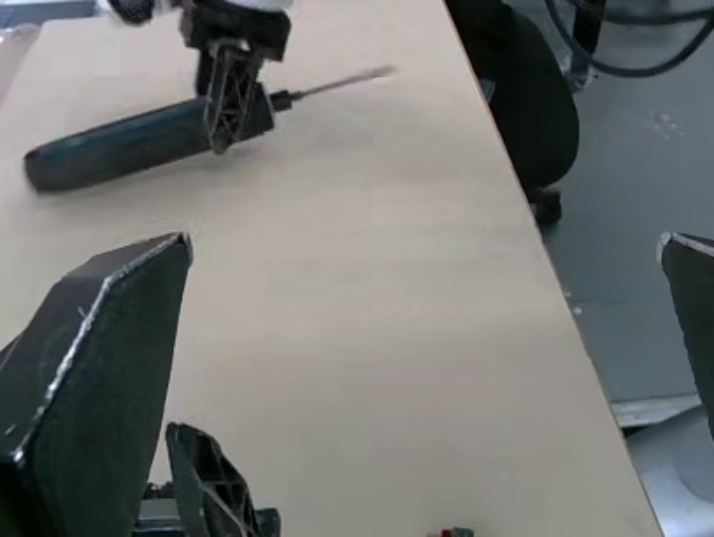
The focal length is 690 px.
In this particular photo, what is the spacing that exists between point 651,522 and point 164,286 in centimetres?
26.4

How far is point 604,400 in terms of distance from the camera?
328mm

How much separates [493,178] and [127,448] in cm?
38.6

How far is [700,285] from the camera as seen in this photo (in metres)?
0.092

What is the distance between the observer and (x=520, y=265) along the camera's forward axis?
390 millimetres

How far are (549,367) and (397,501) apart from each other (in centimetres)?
10.1

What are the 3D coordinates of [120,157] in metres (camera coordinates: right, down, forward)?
(-0.154, -0.073, 0.450)

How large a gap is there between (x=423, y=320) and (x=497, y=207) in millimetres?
97

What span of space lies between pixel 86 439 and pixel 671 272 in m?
0.081

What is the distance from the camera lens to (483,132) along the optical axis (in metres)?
0.468

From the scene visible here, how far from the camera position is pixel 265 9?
0.385 m

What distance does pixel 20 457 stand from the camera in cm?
6.0

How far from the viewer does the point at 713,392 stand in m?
0.089

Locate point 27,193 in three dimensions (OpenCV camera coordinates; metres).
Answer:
(-0.222, -0.050, 0.467)

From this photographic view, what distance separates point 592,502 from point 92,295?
27.1 centimetres

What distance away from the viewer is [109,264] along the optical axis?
82 mm

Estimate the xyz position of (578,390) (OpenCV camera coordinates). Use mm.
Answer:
(105, 58, 332)

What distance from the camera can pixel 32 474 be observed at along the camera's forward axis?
2.41 inches
